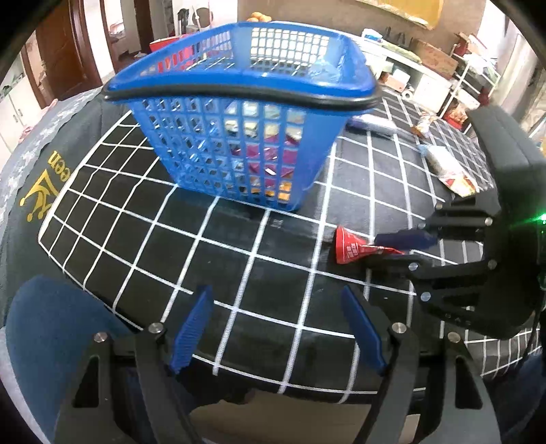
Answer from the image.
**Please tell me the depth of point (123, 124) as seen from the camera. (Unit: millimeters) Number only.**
253

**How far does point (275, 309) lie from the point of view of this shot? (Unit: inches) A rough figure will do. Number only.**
6

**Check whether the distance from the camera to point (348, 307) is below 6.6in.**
Yes

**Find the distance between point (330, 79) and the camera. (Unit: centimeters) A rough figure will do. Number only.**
19

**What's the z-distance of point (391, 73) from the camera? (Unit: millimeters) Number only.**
1067

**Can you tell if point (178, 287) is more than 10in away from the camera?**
No

